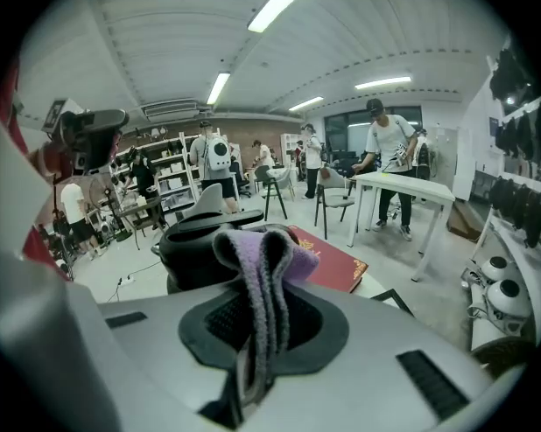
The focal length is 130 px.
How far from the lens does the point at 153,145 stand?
239.9 centimetres

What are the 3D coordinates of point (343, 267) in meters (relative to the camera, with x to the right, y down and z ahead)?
(0.163, 0.115, 0.263)

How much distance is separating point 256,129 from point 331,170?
3.87 m

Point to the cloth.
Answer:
(265,257)

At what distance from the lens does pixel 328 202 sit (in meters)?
1.43

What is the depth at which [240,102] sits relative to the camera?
3309mm

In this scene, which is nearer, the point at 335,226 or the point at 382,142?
the point at 382,142

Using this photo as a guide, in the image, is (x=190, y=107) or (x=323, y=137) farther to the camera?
(x=323, y=137)

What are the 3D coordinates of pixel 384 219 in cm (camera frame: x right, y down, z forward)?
(158.3, 4.8, 149.8)

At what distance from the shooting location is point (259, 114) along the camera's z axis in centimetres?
387.8

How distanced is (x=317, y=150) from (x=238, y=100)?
2933 millimetres

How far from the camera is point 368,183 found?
0.97 meters

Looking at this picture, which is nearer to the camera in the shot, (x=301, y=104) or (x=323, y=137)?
(x=301, y=104)

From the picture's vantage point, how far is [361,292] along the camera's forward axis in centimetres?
24.0

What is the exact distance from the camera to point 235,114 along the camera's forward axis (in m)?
3.46

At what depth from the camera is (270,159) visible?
3.60 metres

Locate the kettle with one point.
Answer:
(193,250)

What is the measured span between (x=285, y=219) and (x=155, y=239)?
2.35 m

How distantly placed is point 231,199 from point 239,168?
1816mm
